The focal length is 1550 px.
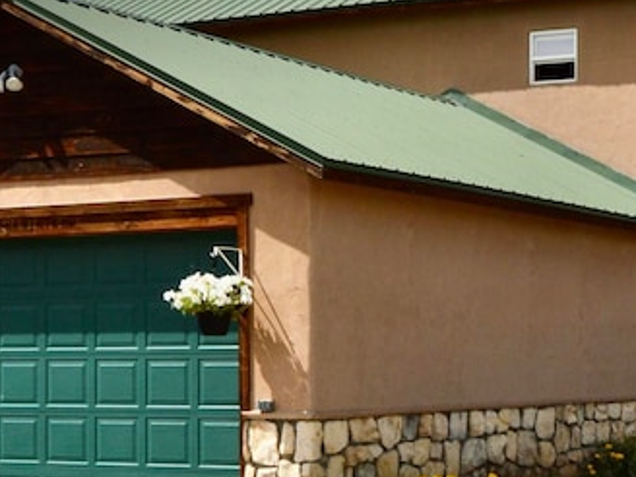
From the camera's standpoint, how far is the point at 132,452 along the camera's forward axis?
13.5 meters

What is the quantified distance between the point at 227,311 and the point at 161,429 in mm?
1518

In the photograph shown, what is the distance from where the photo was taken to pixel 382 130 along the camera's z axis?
14358 millimetres

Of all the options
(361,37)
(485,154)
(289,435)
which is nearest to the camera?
(289,435)

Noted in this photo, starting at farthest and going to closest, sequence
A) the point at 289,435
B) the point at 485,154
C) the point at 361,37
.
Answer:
the point at 361,37 > the point at 485,154 > the point at 289,435

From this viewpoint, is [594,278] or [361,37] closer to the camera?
[594,278]

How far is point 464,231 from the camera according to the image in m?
14.1

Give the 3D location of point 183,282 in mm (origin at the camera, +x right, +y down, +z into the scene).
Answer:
(-1076, 354, 12843)

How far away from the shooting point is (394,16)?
65.5 feet

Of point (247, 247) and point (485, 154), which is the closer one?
point (247, 247)

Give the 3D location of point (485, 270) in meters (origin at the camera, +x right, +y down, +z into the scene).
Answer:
(1.56, 0.30, 14.43)

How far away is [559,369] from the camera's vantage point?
15.5 meters

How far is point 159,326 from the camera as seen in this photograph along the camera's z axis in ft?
44.0

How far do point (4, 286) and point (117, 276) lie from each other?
128 centimetres

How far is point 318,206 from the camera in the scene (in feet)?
40.6

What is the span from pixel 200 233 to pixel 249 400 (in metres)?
1.51

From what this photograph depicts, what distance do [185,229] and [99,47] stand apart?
1637 millimetres

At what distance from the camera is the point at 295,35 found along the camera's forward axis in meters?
20.9

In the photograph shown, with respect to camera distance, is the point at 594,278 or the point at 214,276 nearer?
the point at 214,276

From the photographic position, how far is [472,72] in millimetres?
19363

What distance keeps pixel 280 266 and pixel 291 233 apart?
280 mm

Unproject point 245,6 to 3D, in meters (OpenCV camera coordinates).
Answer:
(-0.96, -3.12, 21.25)

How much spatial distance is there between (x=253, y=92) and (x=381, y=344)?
2.44 m
